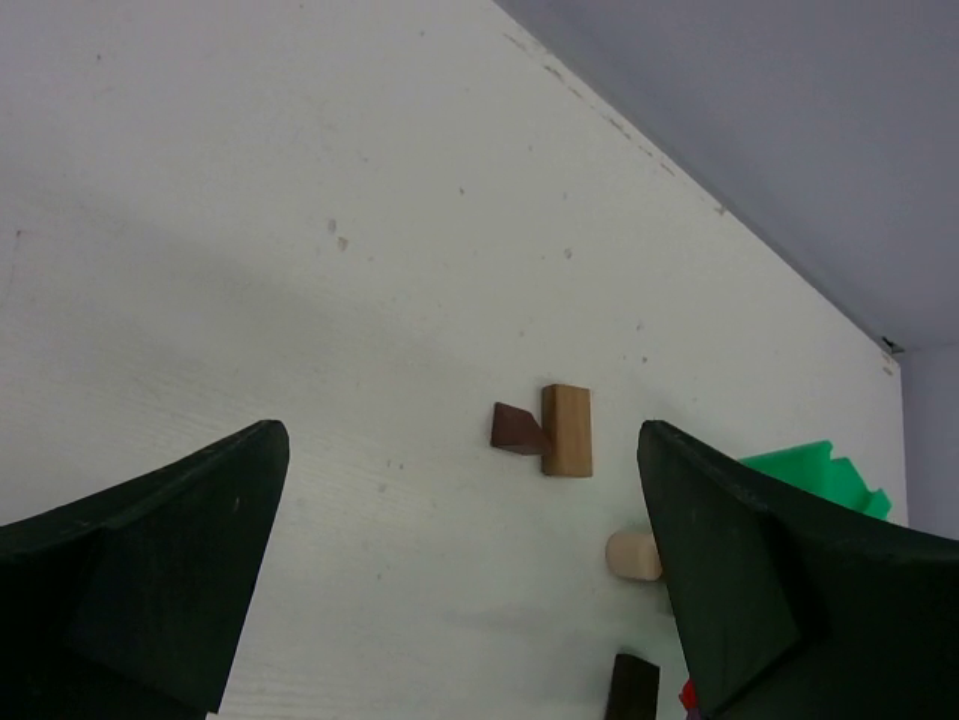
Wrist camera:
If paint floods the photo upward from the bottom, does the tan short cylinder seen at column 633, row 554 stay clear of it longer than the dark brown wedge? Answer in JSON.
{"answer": "no"}

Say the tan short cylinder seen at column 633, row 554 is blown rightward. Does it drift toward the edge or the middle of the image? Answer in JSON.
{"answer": "the edge"}

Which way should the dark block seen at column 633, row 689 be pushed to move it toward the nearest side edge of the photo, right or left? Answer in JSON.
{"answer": "right"}

